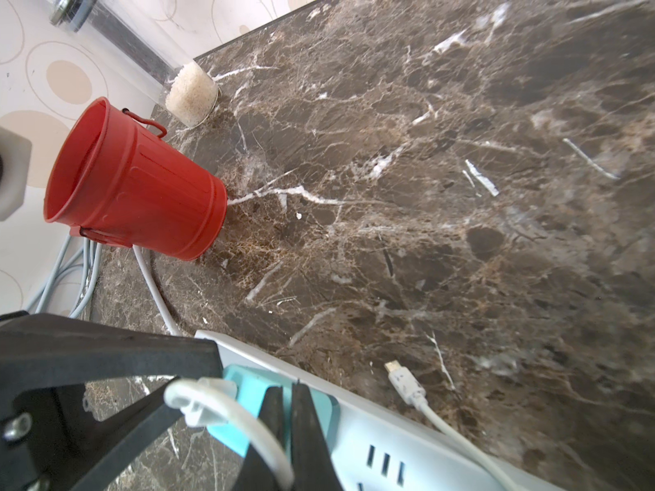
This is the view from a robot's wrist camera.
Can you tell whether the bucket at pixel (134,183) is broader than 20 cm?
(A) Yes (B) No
(B) No
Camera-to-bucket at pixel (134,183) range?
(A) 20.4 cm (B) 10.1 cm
(A) 20.4 cm
